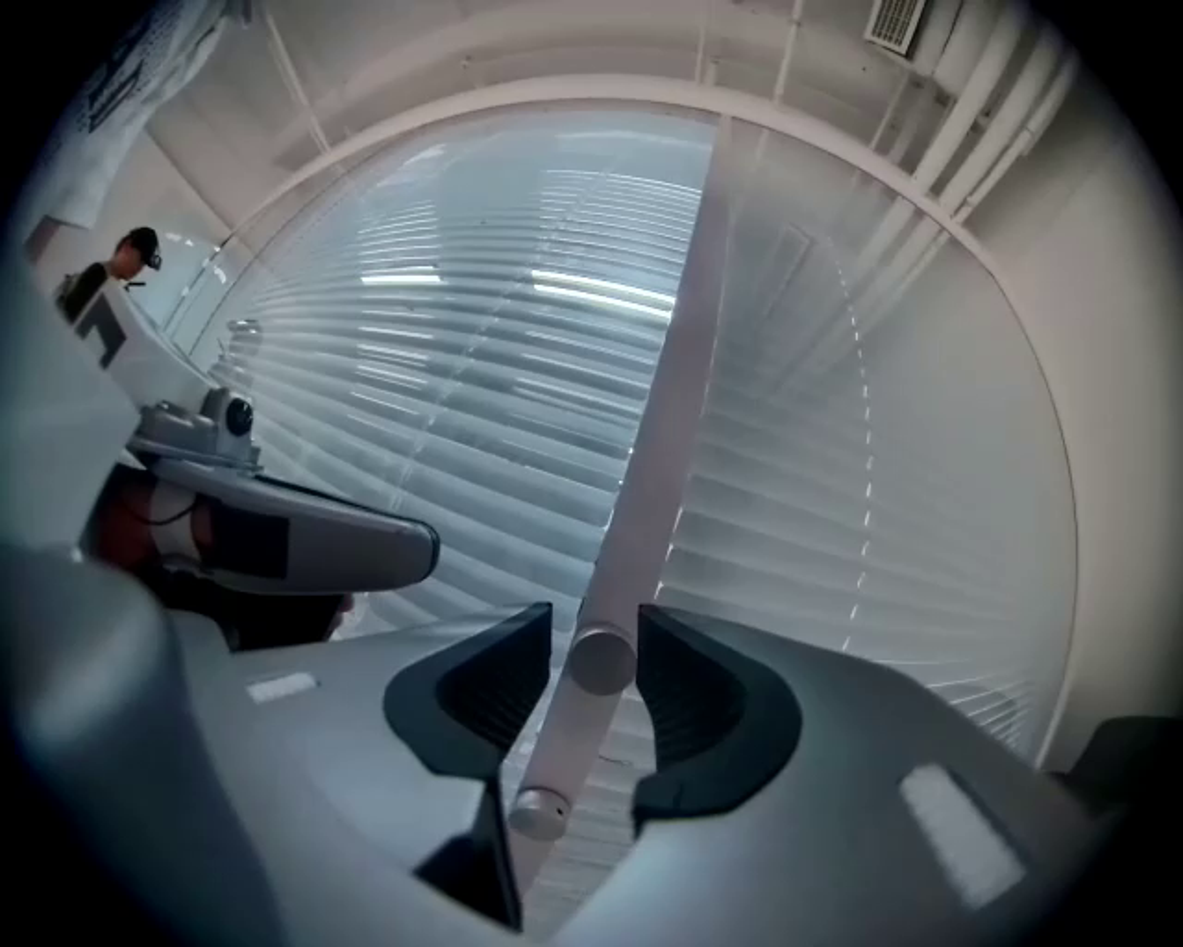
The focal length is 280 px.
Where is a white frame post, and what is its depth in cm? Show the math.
Pixel: (651, 417)
Endpoints: (615, 502), (675, 520)
Apparent size = √((675 - 615)² + (520 - 502)²) = 63 px
Physical size ≈ 3.5 cm
Distance = focal length × physical size / apparent size = 280 × 3.5 / 63 = 15.6 cm
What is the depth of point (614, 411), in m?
0.19
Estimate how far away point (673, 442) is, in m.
0.16
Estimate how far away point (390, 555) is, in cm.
8.2
